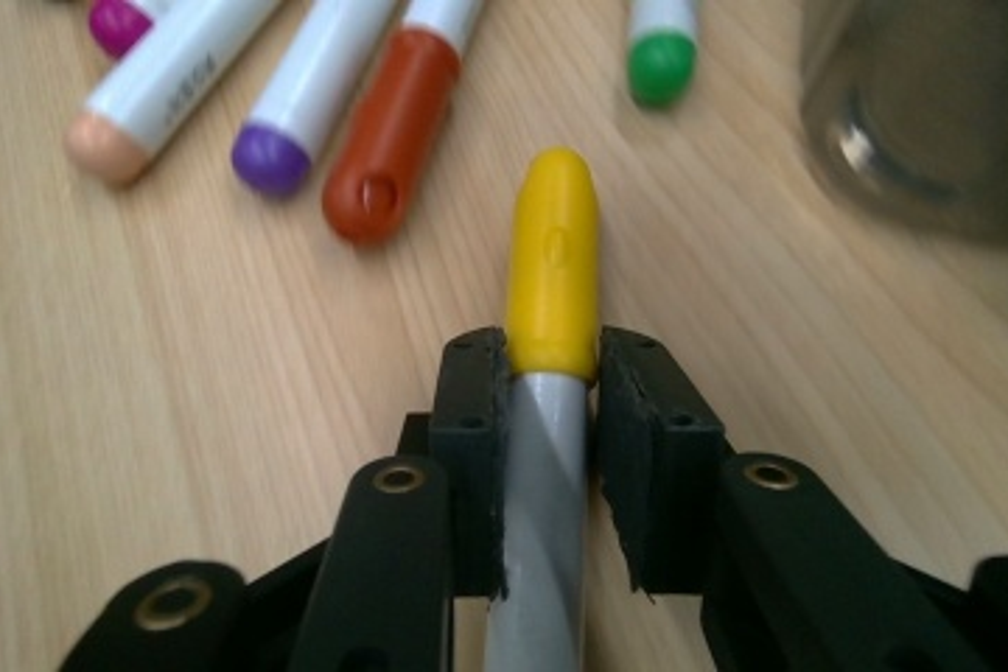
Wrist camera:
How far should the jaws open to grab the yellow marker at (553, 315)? 1.4 cm
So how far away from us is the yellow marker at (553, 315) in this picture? 9.0 cm
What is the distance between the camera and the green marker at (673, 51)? 12.6 cm
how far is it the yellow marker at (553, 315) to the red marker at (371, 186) 4.8 cm
